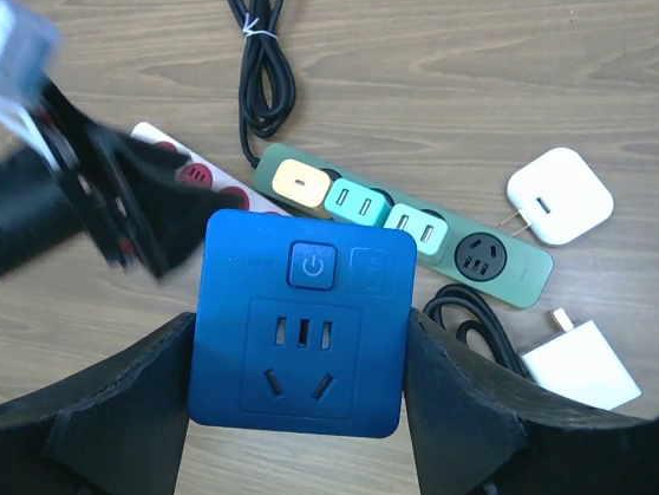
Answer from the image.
Please tell me whether the point at x=299, y=118 or the point at x=91, y=23 is farther from the camera.
A. the point at x=299, y=118 B. the point at x=91, y=23
Answer: B. the point at x=91, y=23
Check if the point at x=638, y=260 is closer to camera than the point at x=332, y=284.
A. Yes B. No
Answer: B. No
More than 20 centimeters between the camera and the point at x=400, y=99?
A. No B. Yes
Answer: B. Yes
Of the point at x=506, y=156 and the point at x=311, y=332, which lies nearer to the camera?
A. the point at x=311, y=332 B. the point at x=506, y=156
Answer: A. the point at x=311, y=332
